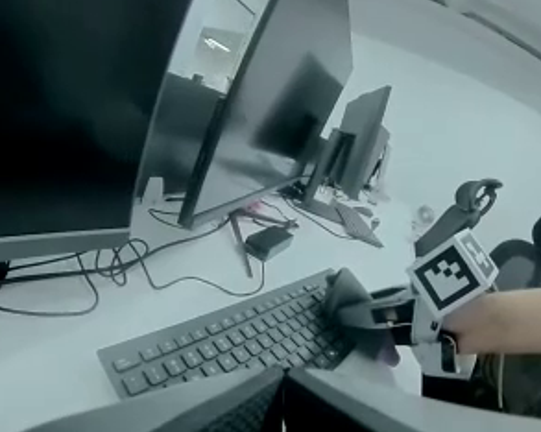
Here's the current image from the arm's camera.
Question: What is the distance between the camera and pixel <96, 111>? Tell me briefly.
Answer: Pixel <96, 111> appears at a camera distance of 14.7cm.

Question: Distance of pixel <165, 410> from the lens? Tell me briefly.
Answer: Along the camera's viewing axis, pixel <165, 410> is 6.5cm out.

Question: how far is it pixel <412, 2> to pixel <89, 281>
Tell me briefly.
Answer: The Euclidean distance from pixel <412, 2> to pixel <89, 281> measures 451.9cm.

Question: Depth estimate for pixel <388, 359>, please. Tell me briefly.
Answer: Seen from the camera, pixel <388, 359> lies at a depth of 34.0cm.

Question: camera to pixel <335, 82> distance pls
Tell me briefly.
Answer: In this image, the depth of pixel <335, 82> is roughly 61.8cm.

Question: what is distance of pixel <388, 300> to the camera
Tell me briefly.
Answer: The distance from the camera to pixel <388, 300> is 30.7cm.

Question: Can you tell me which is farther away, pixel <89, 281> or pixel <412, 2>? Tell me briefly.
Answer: Measured from the camera, the farther of pixel <89, 281> and pixel <412, 2> is pixel <412, 2>.

